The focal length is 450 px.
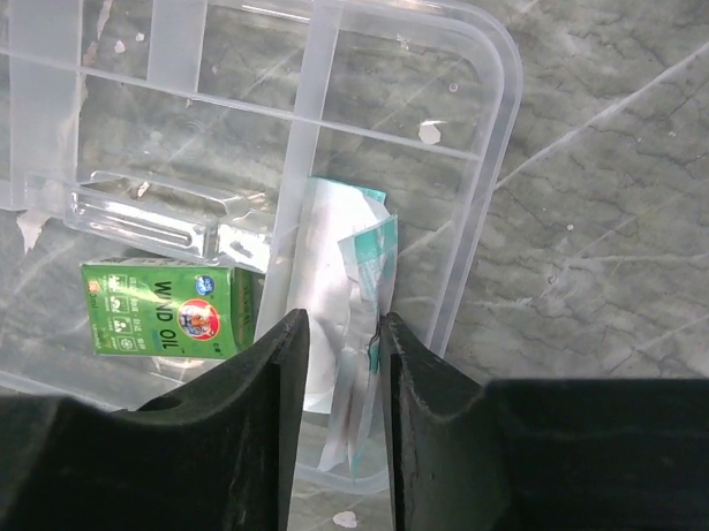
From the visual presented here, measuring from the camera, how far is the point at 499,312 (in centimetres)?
15.8

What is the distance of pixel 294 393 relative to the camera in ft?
0.375

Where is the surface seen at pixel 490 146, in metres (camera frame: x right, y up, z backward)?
(0.044, 0.038, -0.145)

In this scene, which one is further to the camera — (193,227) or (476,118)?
(193,227)

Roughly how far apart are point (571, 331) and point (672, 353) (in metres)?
0.034

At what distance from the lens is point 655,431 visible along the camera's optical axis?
0.031 metres

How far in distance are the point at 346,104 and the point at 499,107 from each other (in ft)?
0.161

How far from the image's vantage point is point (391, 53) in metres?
0.143

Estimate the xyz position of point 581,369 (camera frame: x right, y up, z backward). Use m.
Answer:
(0.080, -0.037, -0.158)

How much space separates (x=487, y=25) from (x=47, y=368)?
22.0cm

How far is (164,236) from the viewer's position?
172mm

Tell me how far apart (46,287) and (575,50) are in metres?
0.215

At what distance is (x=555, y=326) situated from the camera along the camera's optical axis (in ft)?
0.511

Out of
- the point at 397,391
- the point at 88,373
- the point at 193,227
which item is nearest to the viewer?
the point at 397,391

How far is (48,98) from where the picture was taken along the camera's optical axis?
0.549ft

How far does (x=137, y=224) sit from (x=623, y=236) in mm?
172

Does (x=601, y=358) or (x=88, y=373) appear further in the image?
(x=88, y=373)

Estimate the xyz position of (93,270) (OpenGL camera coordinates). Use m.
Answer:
(-0.090, -0.002, -0.158)

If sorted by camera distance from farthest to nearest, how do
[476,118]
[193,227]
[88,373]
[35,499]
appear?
[88,373]
[193,227]
[476,118]
[35,499]

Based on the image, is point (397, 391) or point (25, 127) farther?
point (25, 127)

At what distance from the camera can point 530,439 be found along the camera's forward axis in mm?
31

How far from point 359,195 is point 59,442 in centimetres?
12.4

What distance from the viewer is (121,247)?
0.583ft
